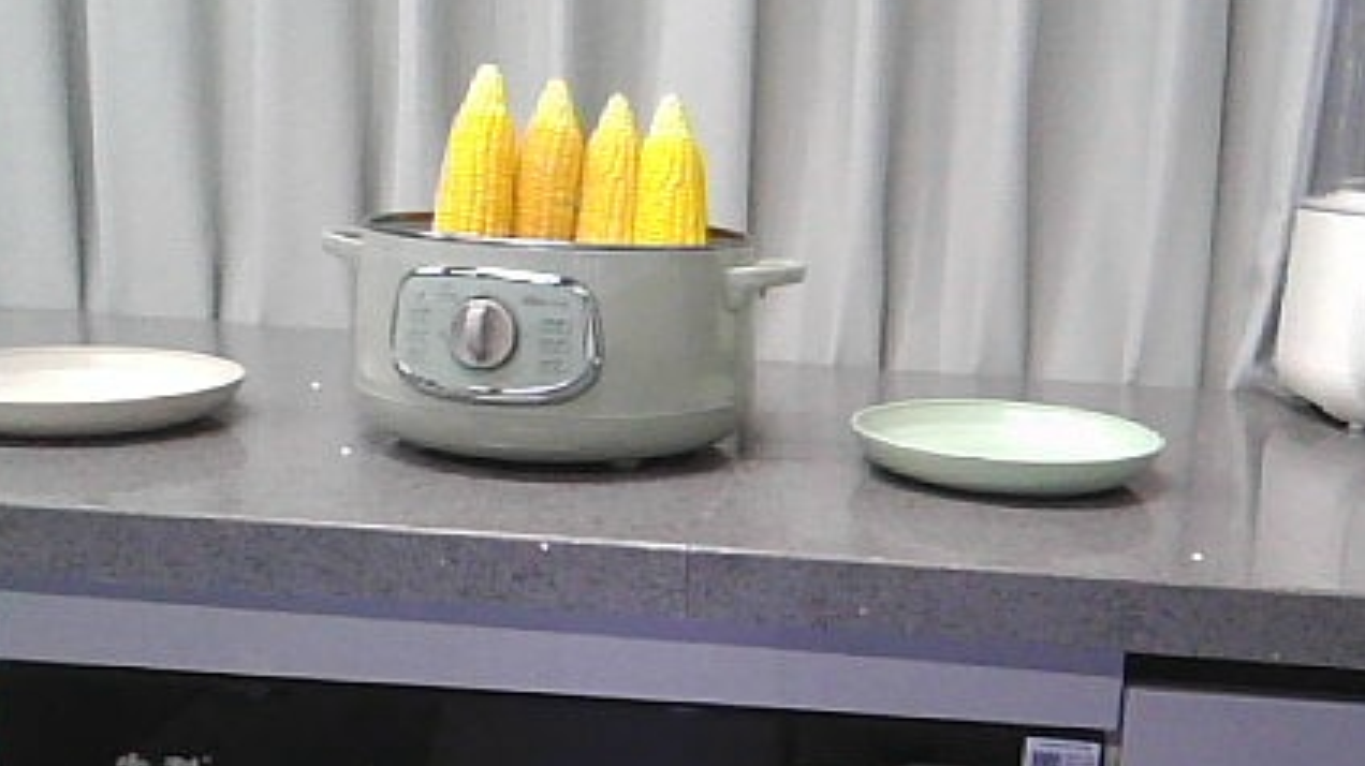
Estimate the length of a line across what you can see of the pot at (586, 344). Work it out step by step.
Real size: about 23.3 cm
Endpoints: (352, 330), (751, 355)
Size in the image = sqrt((751 - 352)^2 + (355 - 330)^2) = 400 px
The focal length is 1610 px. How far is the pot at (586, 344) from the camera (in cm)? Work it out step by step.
Depth = focal length * real size / size in the image = 1610 * 23.3 / 400 = 93.8 cm
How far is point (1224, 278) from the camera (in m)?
1.405
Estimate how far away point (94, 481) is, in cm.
86.5
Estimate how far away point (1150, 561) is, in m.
0.835
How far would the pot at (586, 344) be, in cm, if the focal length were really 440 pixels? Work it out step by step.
Depth = focal length * real size / size in the image = 440 * 23.3 / 400 = 25.6 cm
